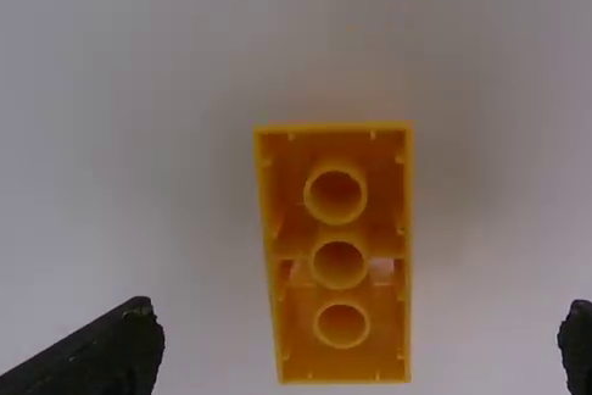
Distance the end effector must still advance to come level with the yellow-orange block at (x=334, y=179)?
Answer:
Approx. 1.7 cm
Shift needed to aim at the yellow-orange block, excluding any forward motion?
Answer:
Left 0.5 cm and up 2.4 cm
